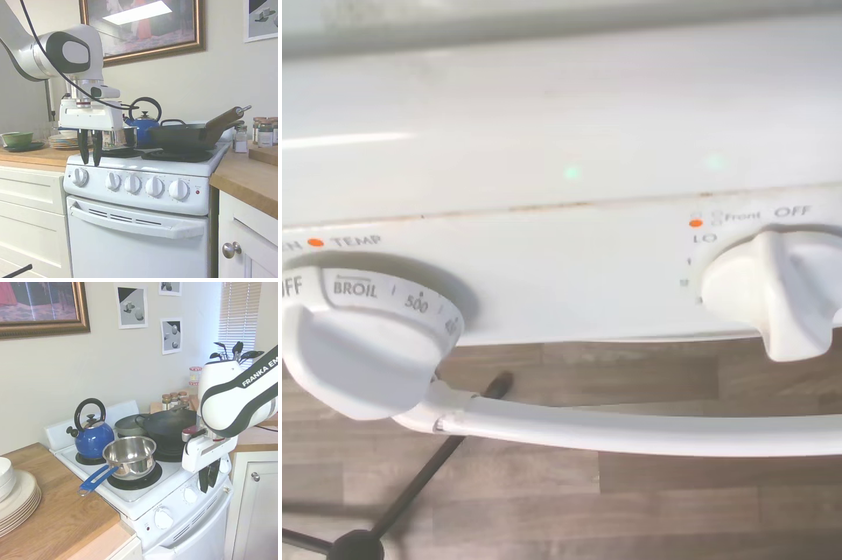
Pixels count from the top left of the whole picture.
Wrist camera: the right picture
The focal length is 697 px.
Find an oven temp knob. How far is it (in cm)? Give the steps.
Pixel: (358, 346)
Opposite edges: (312, 395), (382, 274)
Span in the image = √((382 - 312)² + (395 - 274)²) = 140 px
True span ≈ 3.9 cm
Depth = focal length × true span / span in the image = 697 × 3.9 / 140 = 19.4 cm
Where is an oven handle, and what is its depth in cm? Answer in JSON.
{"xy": [713, 425], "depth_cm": 30.6}
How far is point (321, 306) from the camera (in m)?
0.19
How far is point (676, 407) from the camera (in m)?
1.10
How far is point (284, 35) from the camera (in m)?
0.17
